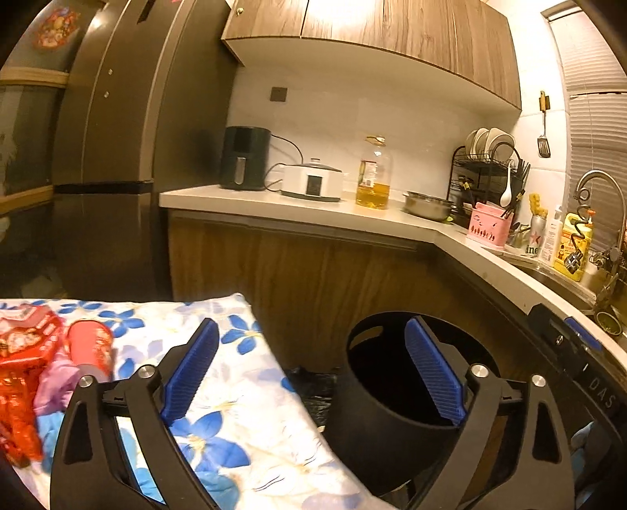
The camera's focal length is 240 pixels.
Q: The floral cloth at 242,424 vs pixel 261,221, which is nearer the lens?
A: the floral cloth at 242,424
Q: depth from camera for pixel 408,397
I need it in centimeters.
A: 37.0 centimeters
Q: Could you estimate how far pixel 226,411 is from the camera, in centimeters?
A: 22.7 centimeters
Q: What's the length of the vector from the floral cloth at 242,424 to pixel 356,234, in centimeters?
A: 65.5 centimeters
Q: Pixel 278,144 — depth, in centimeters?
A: 117.8 centimeters
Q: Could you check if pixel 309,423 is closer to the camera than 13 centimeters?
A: nope
